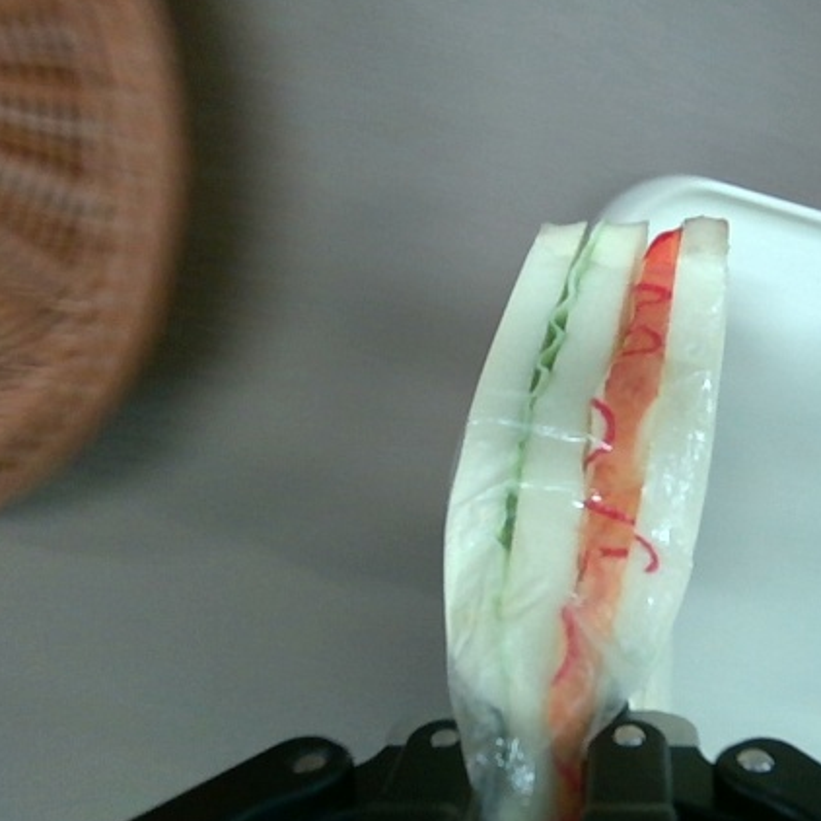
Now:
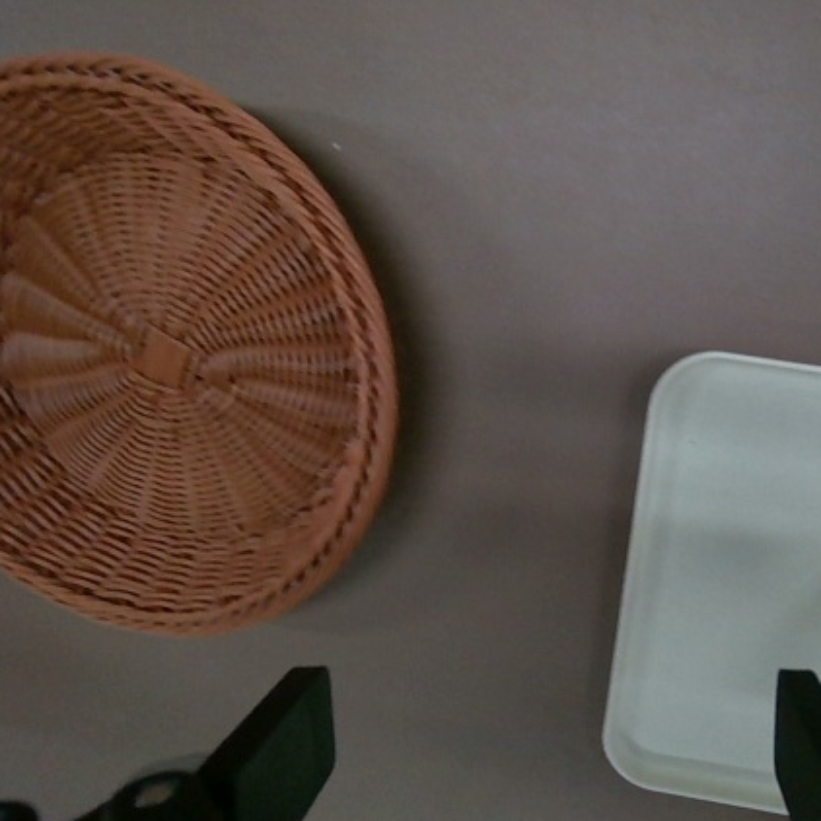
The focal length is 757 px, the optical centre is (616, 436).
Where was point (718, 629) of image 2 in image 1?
hidden
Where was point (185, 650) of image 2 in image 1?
out of view
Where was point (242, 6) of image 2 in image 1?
out of view
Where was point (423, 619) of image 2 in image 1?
[233, 547]
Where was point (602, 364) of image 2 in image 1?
[535, 187]
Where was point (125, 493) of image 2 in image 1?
out of view
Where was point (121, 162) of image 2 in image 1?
out of view
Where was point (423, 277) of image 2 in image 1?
[261, 3]
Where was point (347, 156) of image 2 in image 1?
out of view
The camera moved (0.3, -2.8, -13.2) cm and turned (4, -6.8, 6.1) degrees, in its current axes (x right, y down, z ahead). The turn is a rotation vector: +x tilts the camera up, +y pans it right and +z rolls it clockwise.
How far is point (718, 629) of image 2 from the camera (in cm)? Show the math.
Match in image 1: hidden, so can't triangulate
Estimated depth: about 42.6 cm
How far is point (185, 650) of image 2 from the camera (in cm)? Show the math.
Match in image 1: out of view, so can't triangulate
Estimated depth: about 47.8 cm
